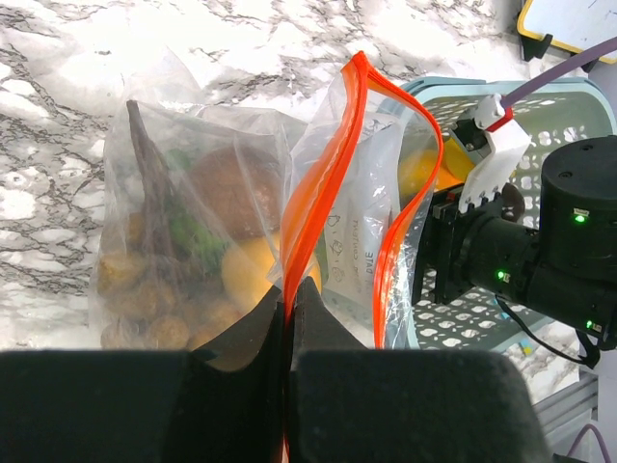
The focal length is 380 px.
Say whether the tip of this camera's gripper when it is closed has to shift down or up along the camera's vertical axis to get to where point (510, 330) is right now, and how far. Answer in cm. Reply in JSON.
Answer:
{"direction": "down", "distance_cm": 6.0}

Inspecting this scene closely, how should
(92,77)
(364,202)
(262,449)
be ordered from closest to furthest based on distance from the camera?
(262,449) < (364,202) < (92,77)

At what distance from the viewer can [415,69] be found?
0.444 meters

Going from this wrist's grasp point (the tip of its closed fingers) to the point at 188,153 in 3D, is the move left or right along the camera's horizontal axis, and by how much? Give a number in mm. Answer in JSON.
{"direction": "left", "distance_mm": 93}

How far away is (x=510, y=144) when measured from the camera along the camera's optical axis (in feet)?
0.848

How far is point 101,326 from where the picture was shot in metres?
0.291

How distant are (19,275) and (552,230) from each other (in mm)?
351

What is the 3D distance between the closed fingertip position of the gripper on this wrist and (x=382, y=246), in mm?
74

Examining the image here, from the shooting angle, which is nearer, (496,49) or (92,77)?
(92,77)

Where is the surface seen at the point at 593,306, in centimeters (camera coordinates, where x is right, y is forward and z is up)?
(16.9, 22.4, -4.2)

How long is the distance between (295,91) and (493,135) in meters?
0.193

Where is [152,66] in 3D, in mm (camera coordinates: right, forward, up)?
(-128, 301, 137)

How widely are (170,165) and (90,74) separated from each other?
0.282 feet

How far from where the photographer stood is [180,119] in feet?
1.009

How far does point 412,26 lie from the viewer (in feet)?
1.436

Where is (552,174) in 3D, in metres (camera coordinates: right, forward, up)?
(0.130, 0.202, 0.034)

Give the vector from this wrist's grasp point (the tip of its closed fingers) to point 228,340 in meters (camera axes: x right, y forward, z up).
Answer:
(-0.012, -0.065, -0.005)

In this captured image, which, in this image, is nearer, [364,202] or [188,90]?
[364,202]

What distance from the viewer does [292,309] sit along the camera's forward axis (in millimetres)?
107

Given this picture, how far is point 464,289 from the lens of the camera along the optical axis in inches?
12.38

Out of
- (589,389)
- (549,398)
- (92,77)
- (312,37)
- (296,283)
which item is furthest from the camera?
(589,389)

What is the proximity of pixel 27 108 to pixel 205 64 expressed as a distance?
0.449 feet

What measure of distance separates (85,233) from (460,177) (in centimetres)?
34.9

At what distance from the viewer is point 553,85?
11.82 inches

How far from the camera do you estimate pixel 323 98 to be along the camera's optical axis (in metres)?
0.382

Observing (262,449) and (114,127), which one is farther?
(114,127)

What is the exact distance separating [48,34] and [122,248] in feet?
0.524
